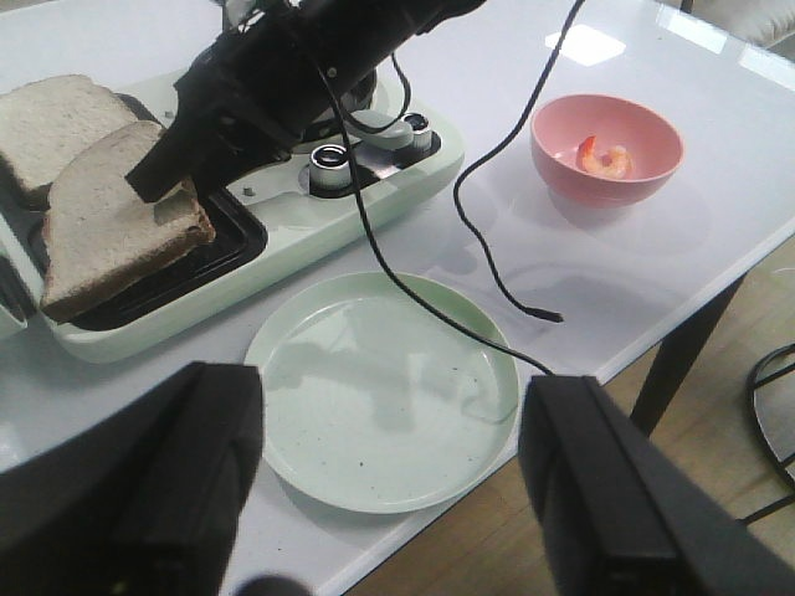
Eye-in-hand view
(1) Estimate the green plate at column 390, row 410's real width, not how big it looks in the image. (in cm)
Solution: 17.8 centimetres
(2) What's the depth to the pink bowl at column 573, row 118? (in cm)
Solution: 59.7 centimetres
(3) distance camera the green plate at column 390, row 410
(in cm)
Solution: 40.4 centimetres
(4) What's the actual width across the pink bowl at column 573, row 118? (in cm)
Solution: 13.5 centimetres
